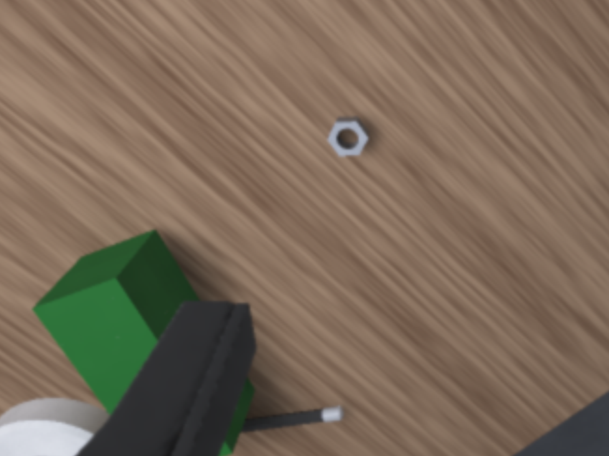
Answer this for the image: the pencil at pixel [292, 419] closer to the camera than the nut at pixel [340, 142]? no
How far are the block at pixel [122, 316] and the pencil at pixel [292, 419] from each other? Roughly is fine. I get 119 millimeters.
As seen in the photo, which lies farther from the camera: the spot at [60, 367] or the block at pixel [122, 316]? The farther one is the spot at [60, 367].
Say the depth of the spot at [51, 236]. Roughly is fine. Looks like 371 millimeters.
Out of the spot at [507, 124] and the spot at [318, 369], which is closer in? the spot at [507, 124]
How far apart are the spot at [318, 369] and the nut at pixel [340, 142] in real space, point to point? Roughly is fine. Around 134 millimeters.
